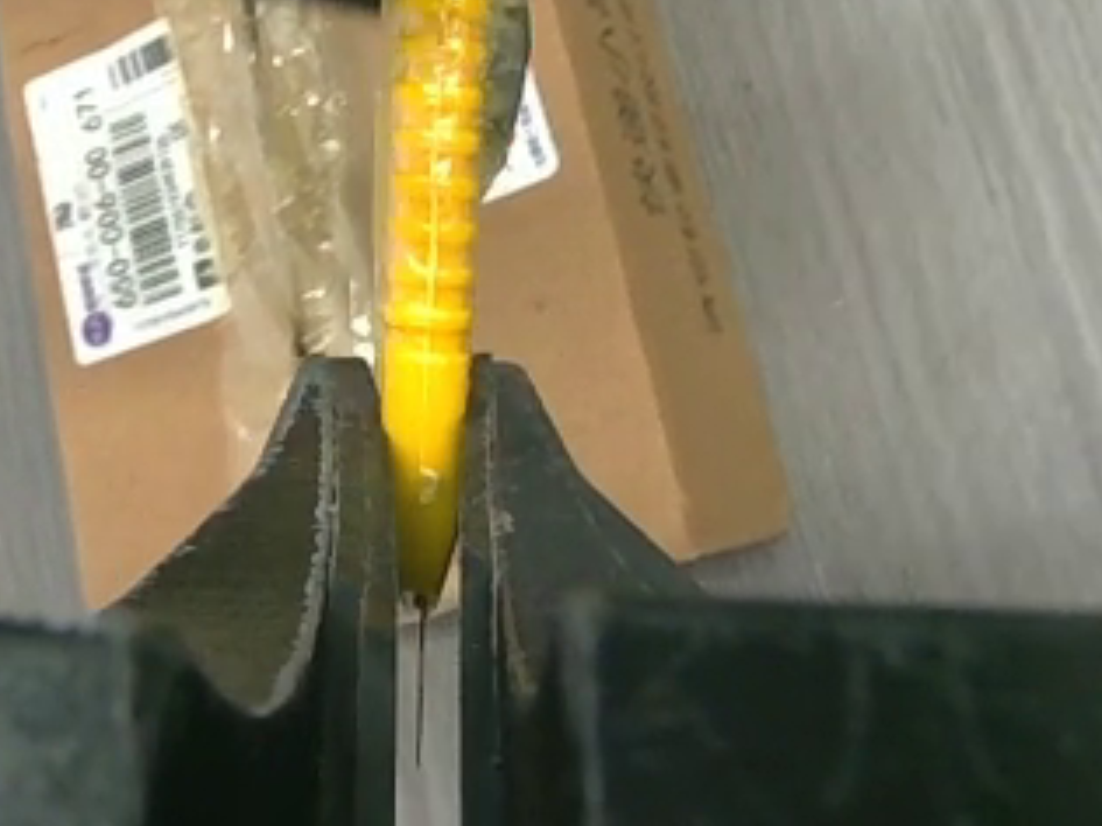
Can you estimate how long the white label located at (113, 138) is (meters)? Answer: 0.074 m.
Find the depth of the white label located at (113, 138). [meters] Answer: 0.335 m.
